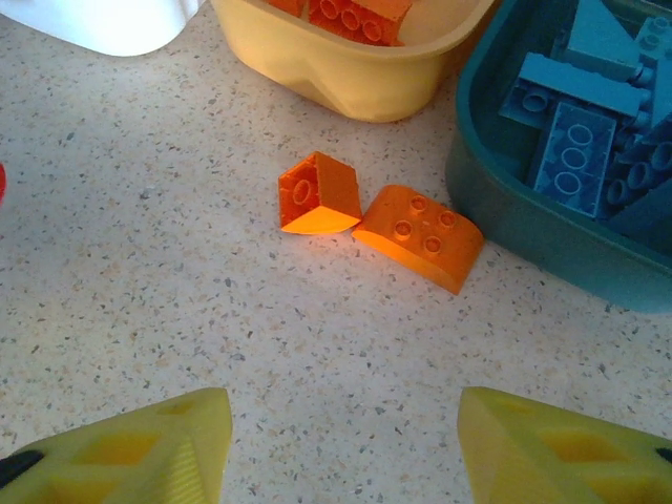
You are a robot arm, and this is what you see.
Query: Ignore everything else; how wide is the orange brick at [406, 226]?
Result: About 3.5 cm.
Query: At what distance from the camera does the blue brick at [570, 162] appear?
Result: About 21.7 cm.
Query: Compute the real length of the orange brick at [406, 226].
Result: About 5.9 cm.
